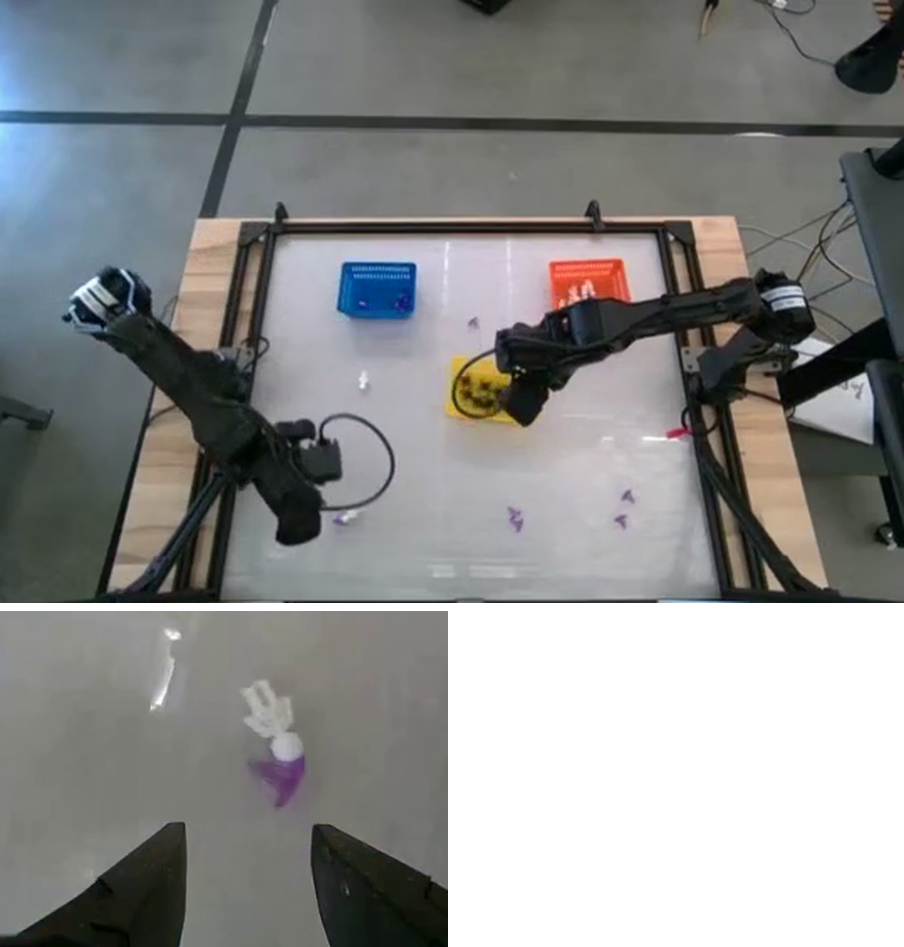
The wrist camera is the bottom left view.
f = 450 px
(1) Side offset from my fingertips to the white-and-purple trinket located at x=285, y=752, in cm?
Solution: Probably 2.1 centimetres right.
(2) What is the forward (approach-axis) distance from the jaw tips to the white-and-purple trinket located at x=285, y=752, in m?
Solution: Around 0.084 metres forward.
